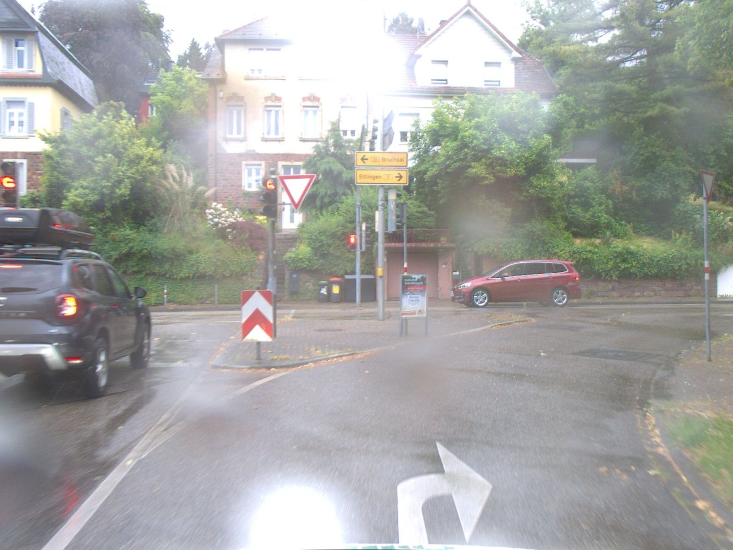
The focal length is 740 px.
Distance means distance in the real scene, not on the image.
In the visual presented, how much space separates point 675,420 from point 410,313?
365 inches

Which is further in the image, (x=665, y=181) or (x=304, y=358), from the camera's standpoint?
(x=665, y=181)

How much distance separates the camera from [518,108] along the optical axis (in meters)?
35.3

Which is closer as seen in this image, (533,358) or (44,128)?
(533,358)

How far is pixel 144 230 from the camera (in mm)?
34702

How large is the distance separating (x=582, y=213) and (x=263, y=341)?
2722 centimetres

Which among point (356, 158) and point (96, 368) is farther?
point (356, 158)

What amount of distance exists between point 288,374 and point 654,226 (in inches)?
1280

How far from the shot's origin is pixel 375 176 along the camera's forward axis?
19616mm

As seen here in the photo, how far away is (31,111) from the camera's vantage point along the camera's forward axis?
4003 centimetres

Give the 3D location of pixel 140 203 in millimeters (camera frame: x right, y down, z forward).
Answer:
(-10806, -3271, 35253)

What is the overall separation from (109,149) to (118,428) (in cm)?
2842

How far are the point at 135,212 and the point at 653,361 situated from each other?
29.7m

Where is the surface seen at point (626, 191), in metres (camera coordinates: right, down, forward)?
(13.23, -4.05, 37.85)

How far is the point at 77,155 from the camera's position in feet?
109

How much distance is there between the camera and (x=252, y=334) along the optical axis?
1155 centimetres

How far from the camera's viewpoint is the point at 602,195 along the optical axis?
3809 centimetres

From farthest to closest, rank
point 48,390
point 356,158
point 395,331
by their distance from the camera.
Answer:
1. point 356,158
2. point 395,331
3. point 48,390

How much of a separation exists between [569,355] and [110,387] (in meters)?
7.31

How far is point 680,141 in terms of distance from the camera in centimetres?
4156

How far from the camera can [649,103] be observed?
38766mm

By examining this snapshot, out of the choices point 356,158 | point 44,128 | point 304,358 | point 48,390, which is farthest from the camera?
point 44,128

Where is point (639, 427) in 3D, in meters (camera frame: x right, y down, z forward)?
(2.62, 1.40, 7.16)
